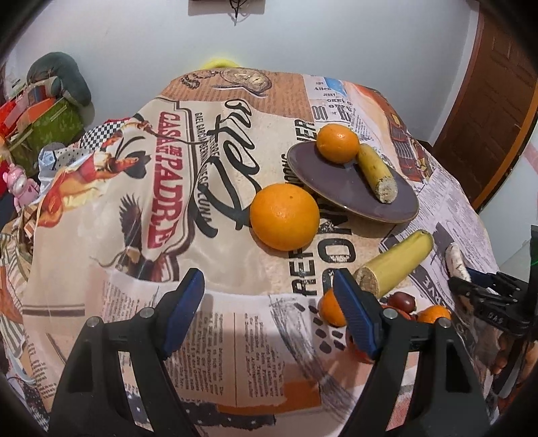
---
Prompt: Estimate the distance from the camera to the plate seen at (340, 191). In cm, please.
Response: Around 23.8 cm.

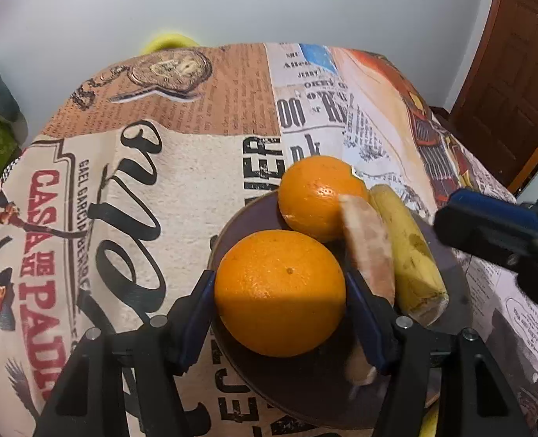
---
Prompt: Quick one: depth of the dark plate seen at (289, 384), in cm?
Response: The camera is 9.8 cm from the dark plate seen at (289, 384).

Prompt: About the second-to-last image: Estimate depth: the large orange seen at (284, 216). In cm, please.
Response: Roughly 16.8 cm.

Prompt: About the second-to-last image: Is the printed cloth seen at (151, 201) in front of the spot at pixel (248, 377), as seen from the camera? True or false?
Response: False

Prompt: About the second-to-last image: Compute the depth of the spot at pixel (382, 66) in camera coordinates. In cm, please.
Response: I'd estimate 101.9 cm.

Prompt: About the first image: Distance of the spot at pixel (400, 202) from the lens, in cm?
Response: Around 23.8 cm.

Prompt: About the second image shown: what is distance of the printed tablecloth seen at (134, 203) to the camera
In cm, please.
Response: 17.2 cm from the camera.

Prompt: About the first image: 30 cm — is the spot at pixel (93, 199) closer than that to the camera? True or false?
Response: True

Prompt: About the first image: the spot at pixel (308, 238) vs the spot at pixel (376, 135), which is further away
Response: That's the spot at pixel (376, 135).

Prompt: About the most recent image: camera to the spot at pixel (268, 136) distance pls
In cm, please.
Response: Roughly 25.3 cm.

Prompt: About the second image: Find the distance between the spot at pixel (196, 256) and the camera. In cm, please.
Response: About 16.8 cm from the camera.

